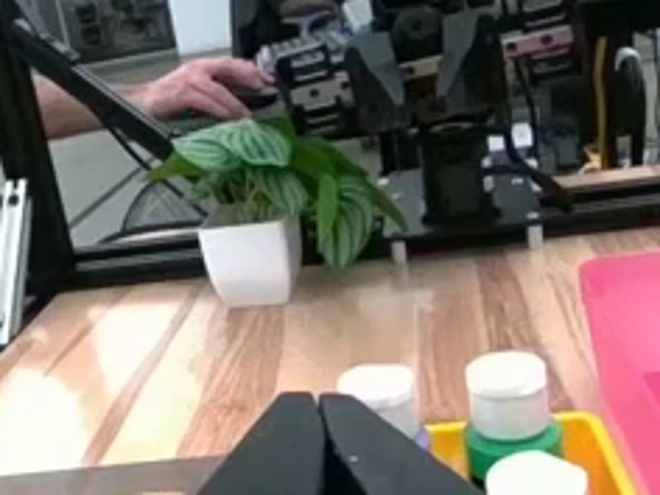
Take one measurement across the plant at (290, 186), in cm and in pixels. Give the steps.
Actual size ≈ 15.0 cm
Edges: (192, 135), (373, 229)
Apparent size = √((373 − 192)² + (229 − 135)²) = 204 px
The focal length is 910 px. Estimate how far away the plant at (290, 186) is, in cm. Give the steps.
Depth = focal length × actual size ÷ apparent size = 910 × 15.0 ÷ 204 = 66.9 cm
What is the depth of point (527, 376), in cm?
31.0
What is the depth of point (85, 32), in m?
4.693
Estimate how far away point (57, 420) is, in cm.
57.8
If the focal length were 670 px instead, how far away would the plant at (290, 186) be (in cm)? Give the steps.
Depth = focal length × actual size ÷ apparent size = 670 × 15.0 ÷ 204 = 49.3 cm
